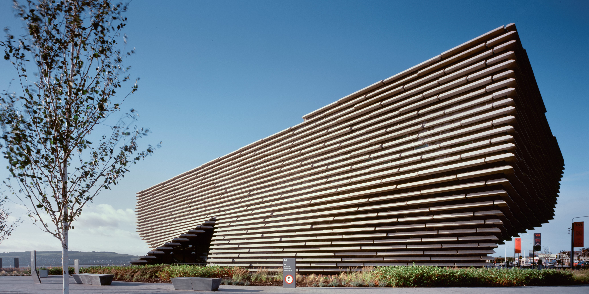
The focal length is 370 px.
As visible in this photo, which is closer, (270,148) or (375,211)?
(375,211)

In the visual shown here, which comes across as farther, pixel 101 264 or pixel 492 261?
pixel 101 264

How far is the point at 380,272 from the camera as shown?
13.7m

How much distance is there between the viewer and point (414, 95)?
17.9 m

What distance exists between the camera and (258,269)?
62.3ft

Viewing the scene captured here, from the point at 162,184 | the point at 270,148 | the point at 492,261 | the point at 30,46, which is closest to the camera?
the point at 30,46

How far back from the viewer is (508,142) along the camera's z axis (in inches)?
571

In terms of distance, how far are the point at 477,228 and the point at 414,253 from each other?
291 centimetres

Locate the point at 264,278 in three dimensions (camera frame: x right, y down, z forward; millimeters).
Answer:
(-1326, 5917, 16469)

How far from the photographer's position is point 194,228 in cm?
3127

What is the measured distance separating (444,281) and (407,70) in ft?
32.9

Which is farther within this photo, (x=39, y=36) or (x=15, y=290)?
(x=15, y=290)

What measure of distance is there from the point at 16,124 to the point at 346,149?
15995 mm

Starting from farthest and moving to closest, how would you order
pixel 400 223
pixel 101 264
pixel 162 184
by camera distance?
pixel 101 264 → pixel 162 184 → pixel 400 223

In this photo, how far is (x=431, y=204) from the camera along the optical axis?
16547 mm

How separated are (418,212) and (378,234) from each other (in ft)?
7.63

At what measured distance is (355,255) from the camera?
743 inches

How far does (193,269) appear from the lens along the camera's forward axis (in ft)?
54.1

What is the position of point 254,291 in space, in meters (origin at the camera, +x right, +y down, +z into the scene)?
(-1.33, 4.83, 12.23)

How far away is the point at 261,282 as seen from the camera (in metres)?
16.0

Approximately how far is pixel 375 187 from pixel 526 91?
8.57m

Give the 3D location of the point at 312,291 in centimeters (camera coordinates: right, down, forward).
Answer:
(59, 464, 1175)

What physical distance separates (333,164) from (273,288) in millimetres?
9523
